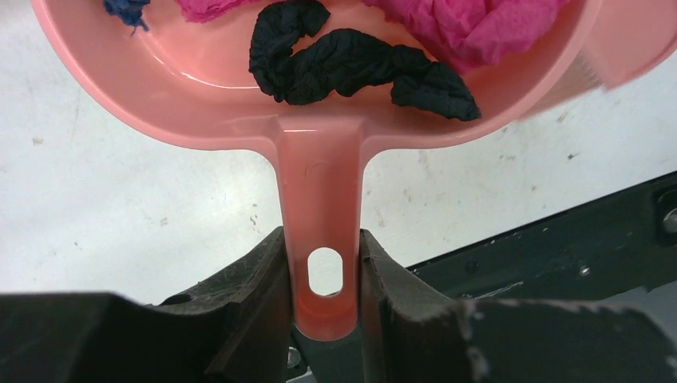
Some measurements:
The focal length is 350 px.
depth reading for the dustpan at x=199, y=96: 115 millimeters
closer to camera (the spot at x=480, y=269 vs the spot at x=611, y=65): the spot at x=611, y=65
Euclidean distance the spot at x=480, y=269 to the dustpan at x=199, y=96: 346 millimeters
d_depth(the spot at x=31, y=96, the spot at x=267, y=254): 171 millimeters
